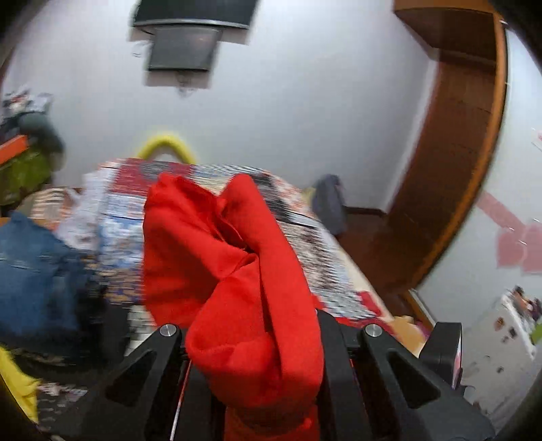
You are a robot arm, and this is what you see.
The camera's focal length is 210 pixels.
So how far away from us is the surface at <387, 189> in this picture? Measure in metres.
1.88 metres

What is the distance between the camera and the surface at <314, 88>? Measure in metres.
1.15 metres

is the camera less than 0.5 metres away from the surface at <252, 80>
Yes or no?
No

From the camera, how far is the surface at <335, 167>? Measure in metres.
1.57 metres

Where along the depth axis is the surface at <125, 337>, counting from the camera? Measure in metres.
0.22 metres

0.6 metres: is the surface at <429, 105> farther than that from the camera? Yes or no?
Yes

Distance between the surface at <429, 105> and the surface at <387, 189> please
Measure in metres.
0.99 metres

